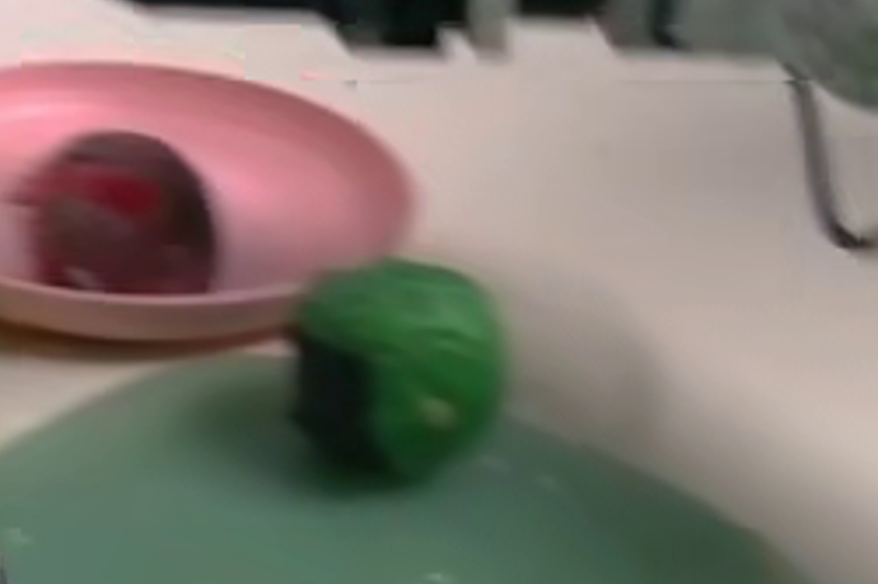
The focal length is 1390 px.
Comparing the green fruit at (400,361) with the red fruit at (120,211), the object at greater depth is the red fruit.
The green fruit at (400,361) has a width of 0.052 meters.
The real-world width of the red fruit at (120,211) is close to 0.052 meters.
